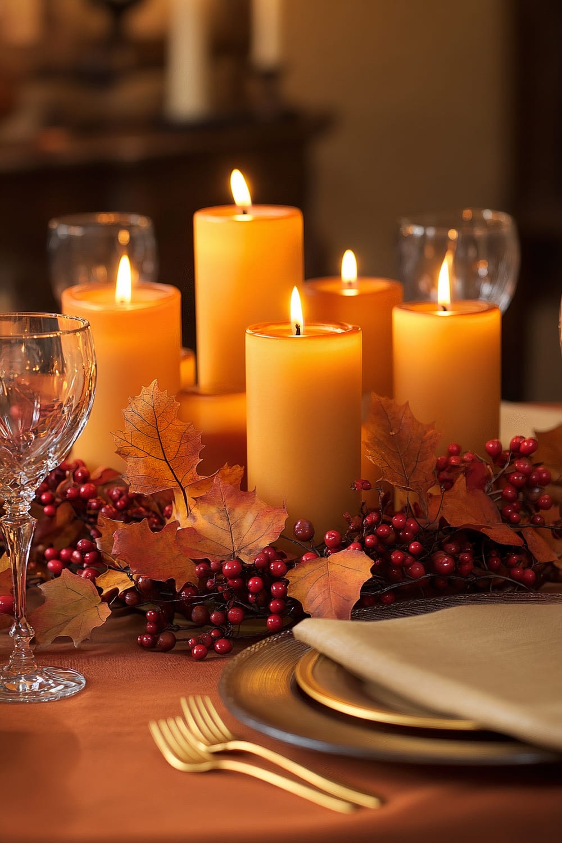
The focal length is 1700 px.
Where along the depth axis is the point at (411, 562), counting from the camera, in inches?
It's about 41.9 in away.
Which of these two is further from the camera: the point at (98, 489), the gold fork at pixel (207, 761)?
The farther one is the point at (98, 489).
In terms of depth, which comes first from the camera: the point at (76, 388) or the point at (98, 425)?
The point at (76, 388), by the look of it.
